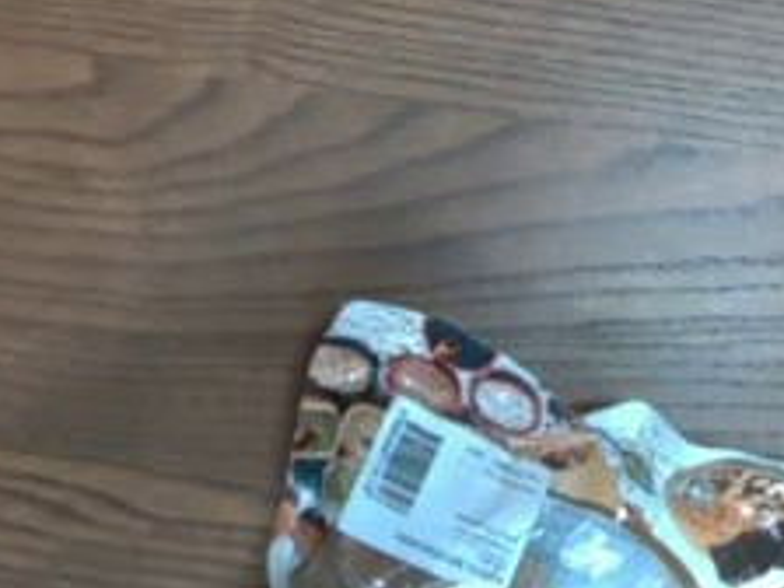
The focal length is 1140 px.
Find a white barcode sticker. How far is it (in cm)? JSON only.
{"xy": [442, 505], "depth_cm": 30.6}
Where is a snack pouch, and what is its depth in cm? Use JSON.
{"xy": [537, 561], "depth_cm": 30.3}
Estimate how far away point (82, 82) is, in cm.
35.1
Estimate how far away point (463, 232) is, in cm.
34.8
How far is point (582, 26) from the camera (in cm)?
35.4
